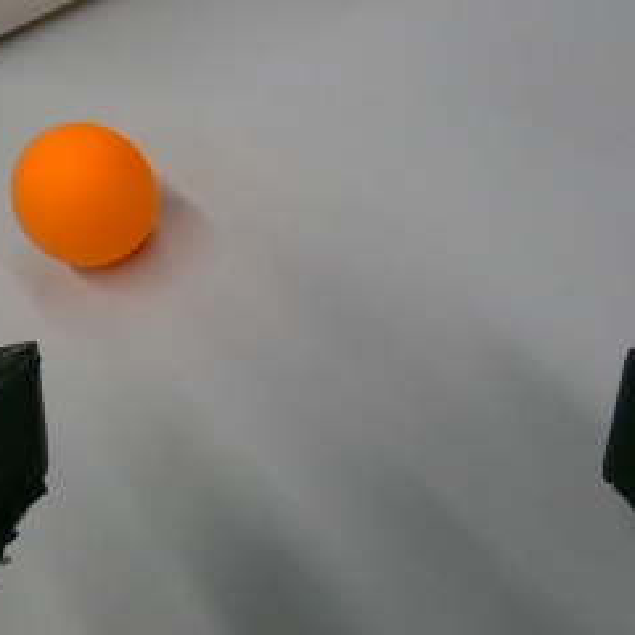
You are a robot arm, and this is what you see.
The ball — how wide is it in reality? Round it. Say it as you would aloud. Four centimetres.
